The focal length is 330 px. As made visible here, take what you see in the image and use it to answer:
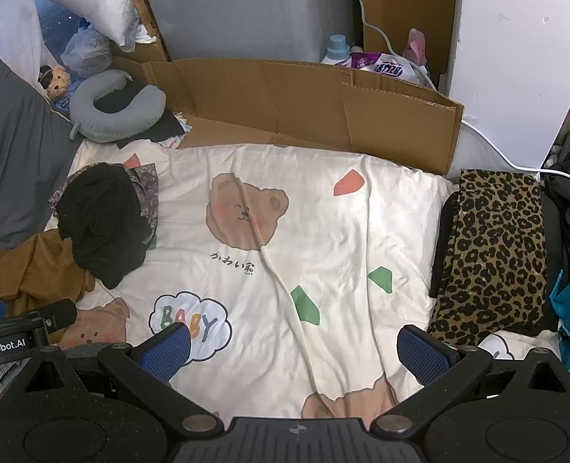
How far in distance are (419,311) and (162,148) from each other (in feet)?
2.478

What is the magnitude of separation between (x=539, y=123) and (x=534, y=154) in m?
0.077

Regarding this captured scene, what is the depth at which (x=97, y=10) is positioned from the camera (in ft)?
2.110

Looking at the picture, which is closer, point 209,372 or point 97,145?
point 209,372

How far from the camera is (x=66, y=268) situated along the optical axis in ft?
2.122

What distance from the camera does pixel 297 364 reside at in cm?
52.6

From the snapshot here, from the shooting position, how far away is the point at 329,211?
0.679m

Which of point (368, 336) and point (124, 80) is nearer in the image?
point (368, 336)

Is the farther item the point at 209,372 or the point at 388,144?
the point at 388,144

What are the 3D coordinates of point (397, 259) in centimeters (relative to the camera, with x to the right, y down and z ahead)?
(20.8, 5.2, 58.8)

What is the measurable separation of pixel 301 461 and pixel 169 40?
1.027 metres

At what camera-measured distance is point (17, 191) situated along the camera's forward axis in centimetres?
69.9

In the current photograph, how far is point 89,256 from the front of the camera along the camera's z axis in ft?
2.174

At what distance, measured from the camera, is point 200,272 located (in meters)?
0.653

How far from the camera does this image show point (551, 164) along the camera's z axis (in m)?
0.632

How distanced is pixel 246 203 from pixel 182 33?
20.94 inches

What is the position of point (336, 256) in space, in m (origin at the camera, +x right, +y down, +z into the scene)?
(0.097, 0.047, 0.618)
